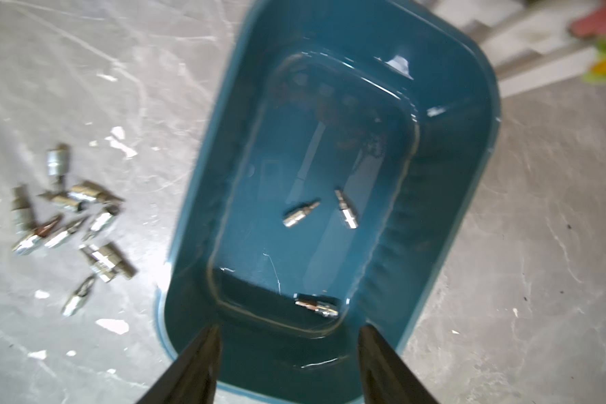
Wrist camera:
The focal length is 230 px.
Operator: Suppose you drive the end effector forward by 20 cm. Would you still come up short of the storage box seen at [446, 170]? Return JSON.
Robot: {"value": false}
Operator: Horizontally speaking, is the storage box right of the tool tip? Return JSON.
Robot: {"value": true}
